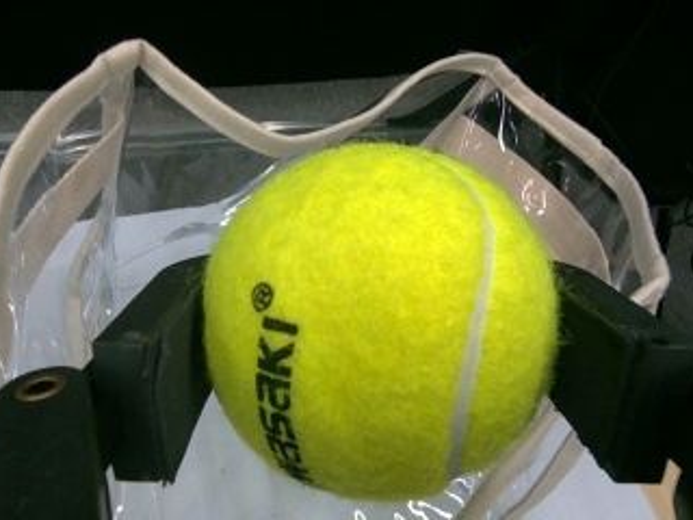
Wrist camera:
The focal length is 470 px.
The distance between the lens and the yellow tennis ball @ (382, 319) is 0.065 meters.
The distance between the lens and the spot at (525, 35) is 1.309 meters.
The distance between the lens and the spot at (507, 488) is 0.308 meters.
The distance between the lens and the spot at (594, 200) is 0.254 meters.
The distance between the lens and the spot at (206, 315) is 0.082 meters.
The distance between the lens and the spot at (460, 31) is 1.249 meters.
